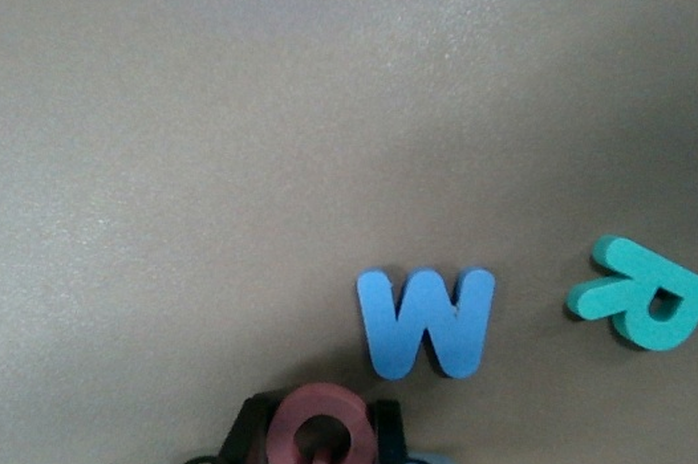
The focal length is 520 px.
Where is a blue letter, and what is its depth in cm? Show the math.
Location: (457, 328)
Opposite edges: (365, 325), (487, 321)
Apparent size = sqrt((487 - 365)**2 + (325 - 321)**2) = 122 px
Actual size ~ 3.4 cm
Distance from the camera = focal length * actual size / apparent size = 520 * 3.4 / 122 = 14.5 cm
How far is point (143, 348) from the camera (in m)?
0.153
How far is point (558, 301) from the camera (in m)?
0.150
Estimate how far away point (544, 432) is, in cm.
15.4
